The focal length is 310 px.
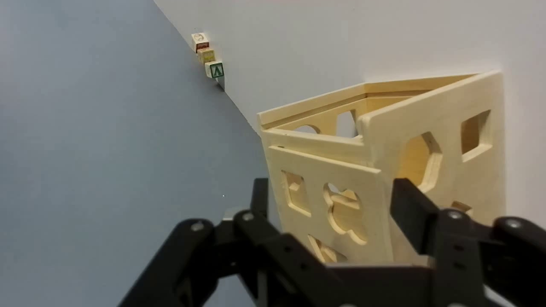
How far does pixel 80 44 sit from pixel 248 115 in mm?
483

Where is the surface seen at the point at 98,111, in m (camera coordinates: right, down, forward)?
(-0.366, -0.091, 0.652)

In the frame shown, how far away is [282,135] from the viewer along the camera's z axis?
264mm

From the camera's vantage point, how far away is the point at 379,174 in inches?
7.01

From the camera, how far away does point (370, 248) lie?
0.660 ft

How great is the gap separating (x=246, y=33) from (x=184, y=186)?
294 mm

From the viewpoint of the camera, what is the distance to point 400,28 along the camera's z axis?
293mm

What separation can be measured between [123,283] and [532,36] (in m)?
0.509

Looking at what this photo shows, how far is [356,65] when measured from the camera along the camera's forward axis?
355 millimetres

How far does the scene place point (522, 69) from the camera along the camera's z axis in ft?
0.724

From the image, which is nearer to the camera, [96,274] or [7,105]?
[96,274]

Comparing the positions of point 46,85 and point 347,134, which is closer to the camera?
point 347,134

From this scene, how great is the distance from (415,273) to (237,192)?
18.71 inches

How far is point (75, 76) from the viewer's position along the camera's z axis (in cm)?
71.2

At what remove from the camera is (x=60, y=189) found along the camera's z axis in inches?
20.45

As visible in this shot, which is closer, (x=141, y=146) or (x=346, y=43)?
(x=346, y=43)

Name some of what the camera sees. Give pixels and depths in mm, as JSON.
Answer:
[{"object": "toy box", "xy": [473, 183], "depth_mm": 236}, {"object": "plaque", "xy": [318, 224], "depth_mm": 249}]

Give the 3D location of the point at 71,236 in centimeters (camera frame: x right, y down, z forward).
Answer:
(-30.4, 12.2, 46.7)
